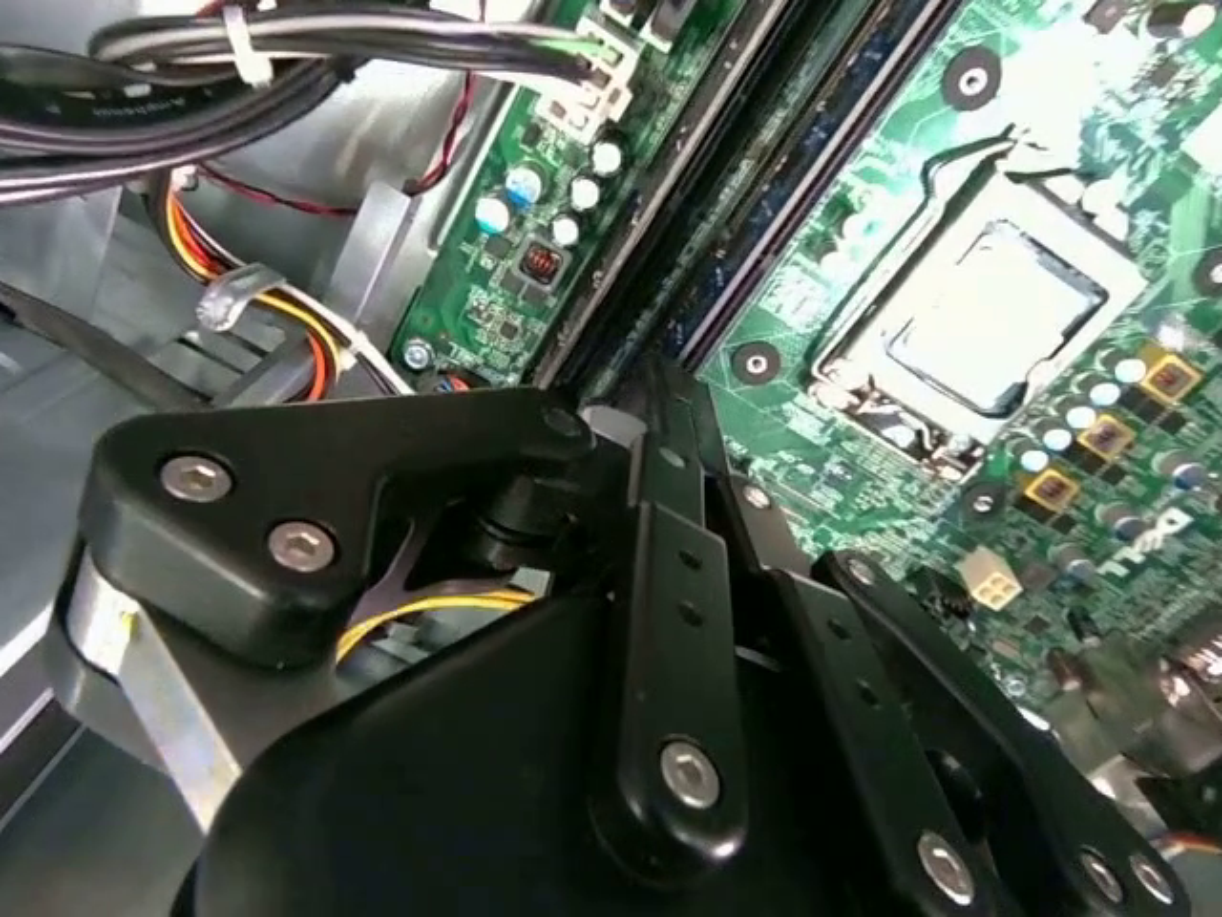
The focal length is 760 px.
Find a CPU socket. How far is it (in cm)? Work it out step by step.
Position in the image: (999, 285)
Endpoints: (886, 438), (1058, 199)
Apparent size = √((1058 − 886)² + (438 − 199)²) = 294 px
Physical size ≈ 6.6 cm
Depth = focal length × physical size ÷ apparent size = 760 × 6.6 ÷ 294 = 17.1 cm
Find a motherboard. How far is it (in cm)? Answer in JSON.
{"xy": [965, 373], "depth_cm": 18.1}
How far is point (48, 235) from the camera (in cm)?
13.9
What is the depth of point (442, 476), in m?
0.098
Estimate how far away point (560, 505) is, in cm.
11.3
